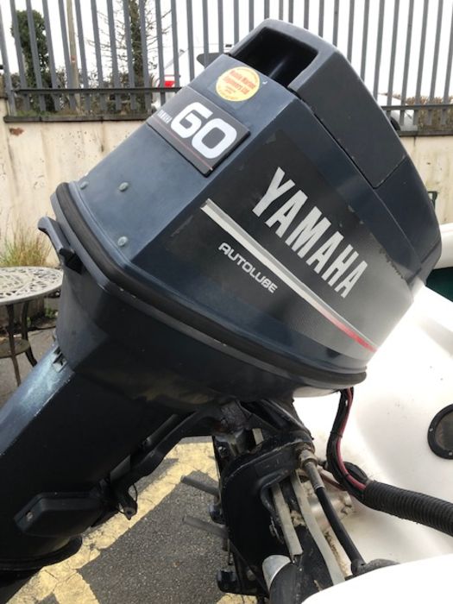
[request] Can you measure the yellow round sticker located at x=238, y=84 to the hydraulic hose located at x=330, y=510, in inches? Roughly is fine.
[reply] ~25 inches
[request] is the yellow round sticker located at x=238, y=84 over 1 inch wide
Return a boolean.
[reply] True
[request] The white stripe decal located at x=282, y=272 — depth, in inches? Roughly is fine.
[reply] I'd estimate 44 inches.
